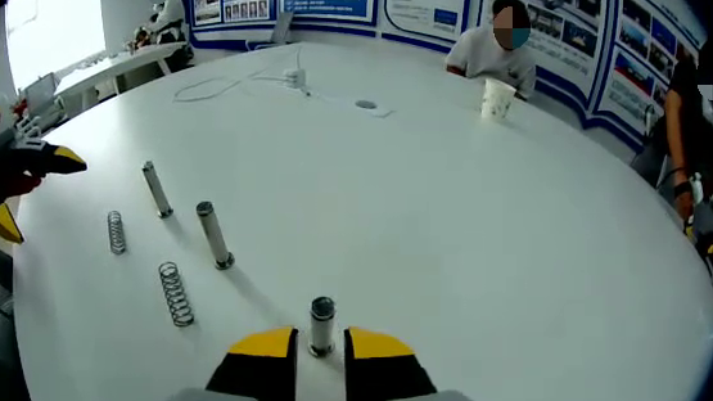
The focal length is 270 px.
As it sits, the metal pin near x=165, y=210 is 55 millimetres tall.
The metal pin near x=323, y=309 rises 59 millimetres from the table.
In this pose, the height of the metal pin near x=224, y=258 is 58 millimetres.
